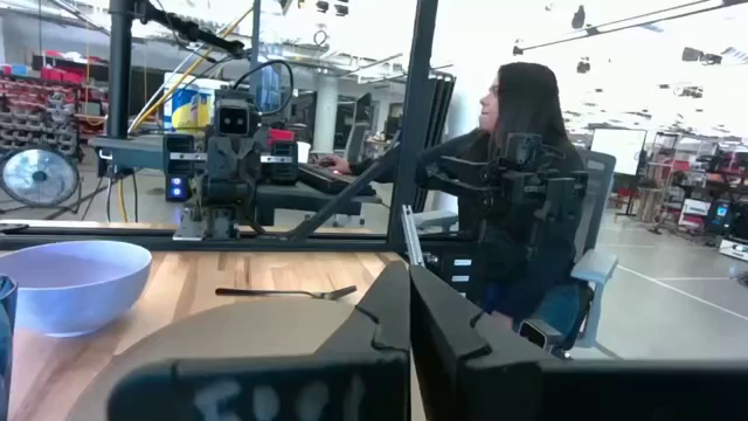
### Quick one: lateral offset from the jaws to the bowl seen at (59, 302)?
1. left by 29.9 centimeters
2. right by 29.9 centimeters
1

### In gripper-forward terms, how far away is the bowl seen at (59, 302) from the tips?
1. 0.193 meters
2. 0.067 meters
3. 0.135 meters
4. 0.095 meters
1

